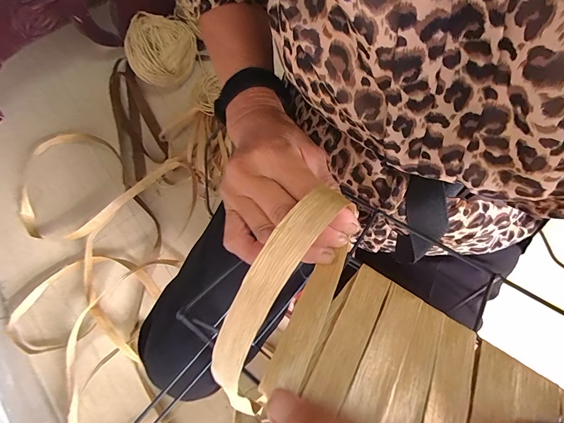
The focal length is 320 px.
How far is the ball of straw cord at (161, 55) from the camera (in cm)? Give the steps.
Endpoints: (160, 15), (161, 89)
Physical size ≈ 19.1 cm
Size in the image = √((161 - 160)² + (89 - 15)²) = 74 px
Distance from the camera = focal length × physical size / size in the image = 320 × 19.1 / 74 = 82.6 cm
